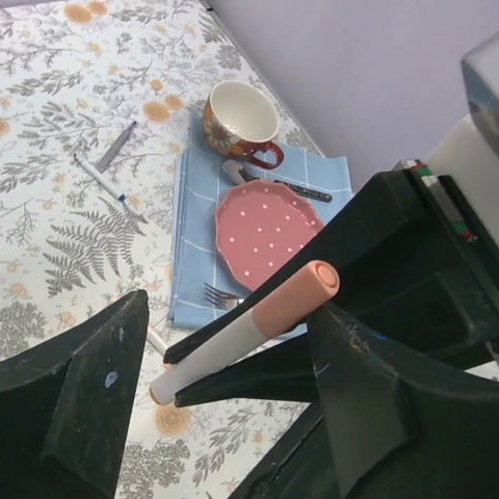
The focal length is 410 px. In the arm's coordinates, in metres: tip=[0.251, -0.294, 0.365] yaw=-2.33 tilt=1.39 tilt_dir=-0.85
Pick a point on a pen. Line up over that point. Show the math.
Pen: at (111, 189)
Going straight down, the gripper lands at: (80, 410)
Offset right in the image ≈ -0.010 m (as if seen from straight overhead; perspective puts the point's pixel right of the landing spot)
Offset up in the image ≈ 0.270 m
Image right, in the arm's axes = (cos(yaw), sin(yaw)) = (cos(-2.33), sin(-2.33)) = (-0.688, -0.725)
Image up, in the arm's axes = (-sin(yaw), cos(yaw)) = (0.725, -0.688)
Move = offset right · image right + offset up · image up = -0.010 · (-0.688, -0.725) + 0.270 · (0.725, -0.688) = (0.203, -0.179) m
Target = tip + move = (0.251, -0.294) + (0.203, -0.179) = (0.454, -0.473) m
Distance to move = √(0.203² + (-0.179)²) = 0.271 m
Lined up before moving (within 0.02 m)? 0.271 ≥ 0.02, so no
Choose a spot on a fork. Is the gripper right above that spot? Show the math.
Fork: at (222, 300)
Going straight down, the gripper lands at: (80, 410)
Offset right in the image ≈ 0.154 m
Offset up in the image ≈ 0.145 m
Image right, in the arm's axes = (cos(yaw), sin(yaw)) = (cos(-2.33), sin(-2.33)) = (-0.688, -0.725)
Image up, in the arm's axes = (-sin(yaw), cos(yaw)) = (0.725, -0.688)
Move = offset right · image right + offset up · image up = 0.154 · (-0.688, -0.725) + 0.145 · (0.725, -0.688) = (-0.001, -0.211) m
Target = tip + move = (0.251, -0.294) + (-0.001, -0.211) = (0.250, -0.505) m
Distance to move = √((-0.001)² + (-0.211)²) = 0.211 m
Lined up (within 0.02 m)? 0.211 ≥ 0.02, so no
